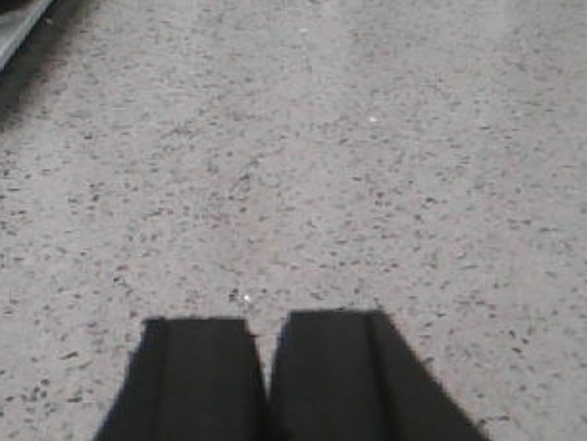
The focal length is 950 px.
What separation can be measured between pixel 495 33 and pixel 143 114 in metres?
0.163

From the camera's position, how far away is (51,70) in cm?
35.2

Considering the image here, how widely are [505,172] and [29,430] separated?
0.560 ft

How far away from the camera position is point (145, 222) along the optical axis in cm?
27.3

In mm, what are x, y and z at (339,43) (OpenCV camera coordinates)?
(19, -73, 387)

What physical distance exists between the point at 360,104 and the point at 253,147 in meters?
0.051

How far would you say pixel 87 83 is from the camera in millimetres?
345

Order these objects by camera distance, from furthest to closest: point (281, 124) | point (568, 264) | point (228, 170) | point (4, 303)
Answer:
point (281, 124)
point (228, 170)
point (568, 264)
point (4, 303)

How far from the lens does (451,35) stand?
39.8cm

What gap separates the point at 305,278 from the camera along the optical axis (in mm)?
256

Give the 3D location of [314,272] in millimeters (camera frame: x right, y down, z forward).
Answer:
(6, 14, 259)

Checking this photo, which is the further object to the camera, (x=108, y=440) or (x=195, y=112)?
(x=195, y=112)

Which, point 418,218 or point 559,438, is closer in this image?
point 559,438

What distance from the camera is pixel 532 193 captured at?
0.980ft

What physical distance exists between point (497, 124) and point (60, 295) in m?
0.168

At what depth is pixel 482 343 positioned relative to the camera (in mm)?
240

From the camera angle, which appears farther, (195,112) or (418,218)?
(195,112)

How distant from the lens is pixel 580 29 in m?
0.411

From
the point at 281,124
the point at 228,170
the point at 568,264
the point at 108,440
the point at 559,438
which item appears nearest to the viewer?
the point at 108,440

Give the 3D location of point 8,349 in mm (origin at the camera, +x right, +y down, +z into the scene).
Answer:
(-68, 31, 227)

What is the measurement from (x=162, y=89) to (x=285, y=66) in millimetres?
51

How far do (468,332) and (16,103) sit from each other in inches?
7.05

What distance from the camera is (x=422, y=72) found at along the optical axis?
36.8cm
